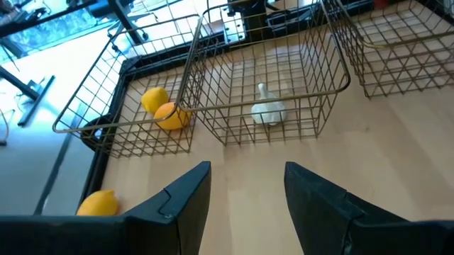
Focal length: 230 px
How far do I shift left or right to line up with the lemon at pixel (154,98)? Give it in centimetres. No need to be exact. About 17 centimetres to the left.
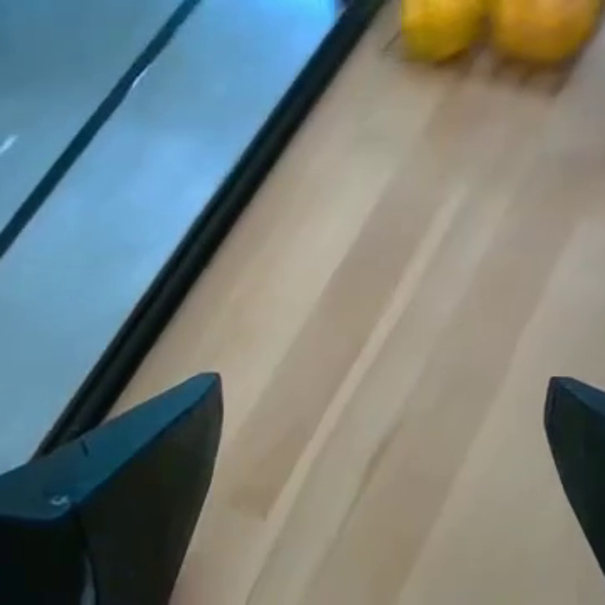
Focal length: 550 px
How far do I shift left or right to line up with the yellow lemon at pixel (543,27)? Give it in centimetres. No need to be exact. About 16 centimetres to the right.
